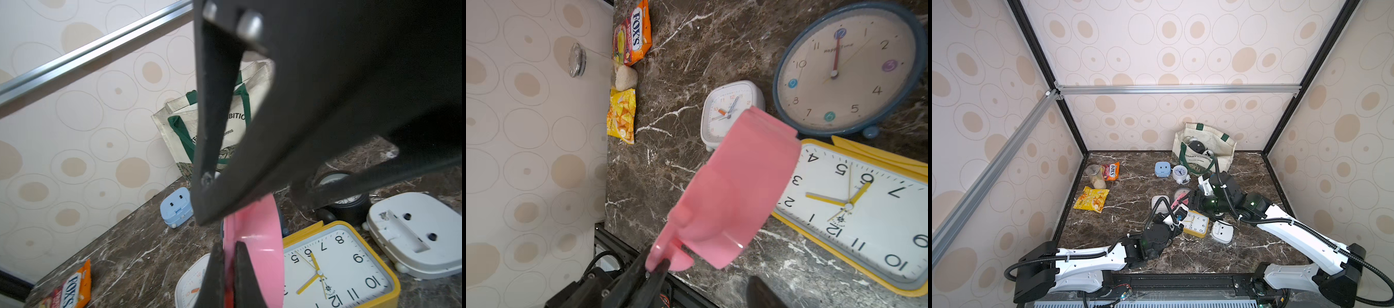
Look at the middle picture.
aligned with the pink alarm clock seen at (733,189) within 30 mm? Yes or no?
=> no
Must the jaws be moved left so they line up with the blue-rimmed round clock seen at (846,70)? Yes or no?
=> no
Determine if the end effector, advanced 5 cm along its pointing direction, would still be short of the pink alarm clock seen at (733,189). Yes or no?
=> no
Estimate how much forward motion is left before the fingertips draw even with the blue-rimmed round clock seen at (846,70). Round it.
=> 17 cm.
